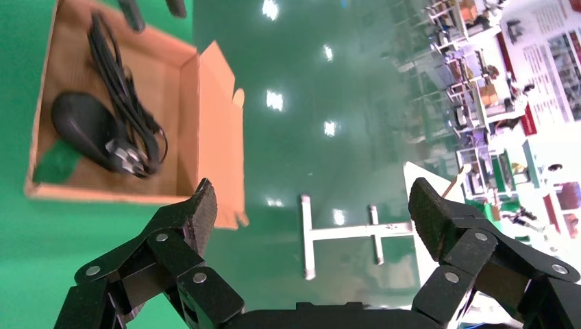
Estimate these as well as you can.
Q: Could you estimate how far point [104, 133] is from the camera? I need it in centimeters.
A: 37.9 centimeters
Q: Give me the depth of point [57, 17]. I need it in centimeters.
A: 37.9 centimeters
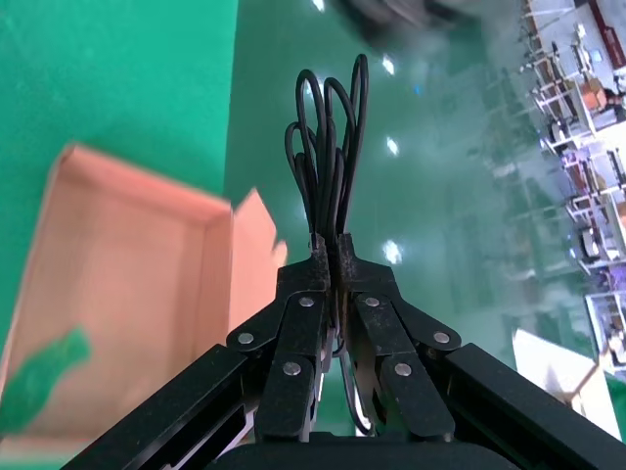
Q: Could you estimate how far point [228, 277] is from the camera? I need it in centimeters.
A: 43.0 centimeters
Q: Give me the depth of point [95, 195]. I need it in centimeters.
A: 37.8 centimeters
